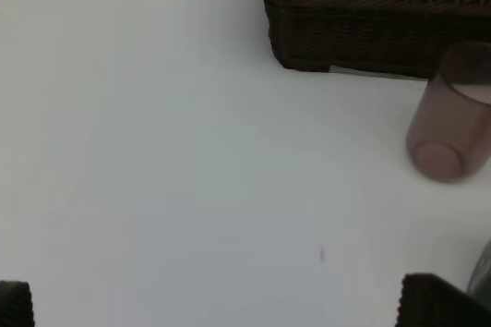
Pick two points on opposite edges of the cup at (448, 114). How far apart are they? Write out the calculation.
Actual size ≈ 10.6 cm
Opposite edges: (448, 49), (448, 181)
Size in the image = 181 - 49 = 132 px
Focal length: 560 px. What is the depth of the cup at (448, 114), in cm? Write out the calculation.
Depth = focal length × actual size / size in the image = 560 × 10.6 / 132 = 45.0 cm
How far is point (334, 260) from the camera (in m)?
0.413
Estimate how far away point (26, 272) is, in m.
0.401
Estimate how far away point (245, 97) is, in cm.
51.5
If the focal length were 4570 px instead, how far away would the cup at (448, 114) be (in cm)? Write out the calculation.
Depth = focal length × actual size / size in the image = 4570 × 10.6 / 132 = 367.0 cm
